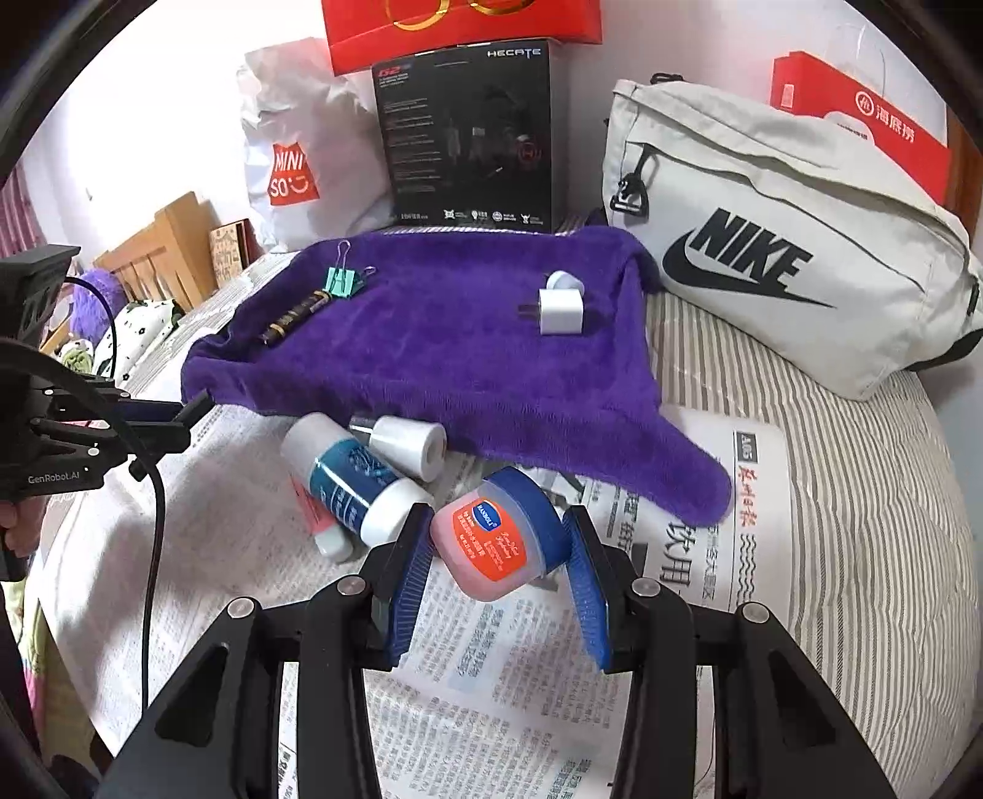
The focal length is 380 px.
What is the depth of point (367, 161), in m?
0.371
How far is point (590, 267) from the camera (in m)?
0.294
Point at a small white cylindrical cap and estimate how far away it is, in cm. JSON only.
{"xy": [408, 445], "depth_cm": 17.6}
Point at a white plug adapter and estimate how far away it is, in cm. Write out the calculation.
Pixel: (559, 310)
Endpoints: (538, 312), (583, 311)
Size in the image = √((583 - 538)² + (312 - 311)²) = 45 px
True size ≈ 3.0 cm
Distance from the camera = focal length × true size / size in the image = 380 × 3.0 / 45 = 25.3 cm
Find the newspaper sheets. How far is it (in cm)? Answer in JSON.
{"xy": [504, 694], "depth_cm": 12.0}
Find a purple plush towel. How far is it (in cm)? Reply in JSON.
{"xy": [443, 368], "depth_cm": 24.3}
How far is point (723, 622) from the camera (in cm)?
6.5
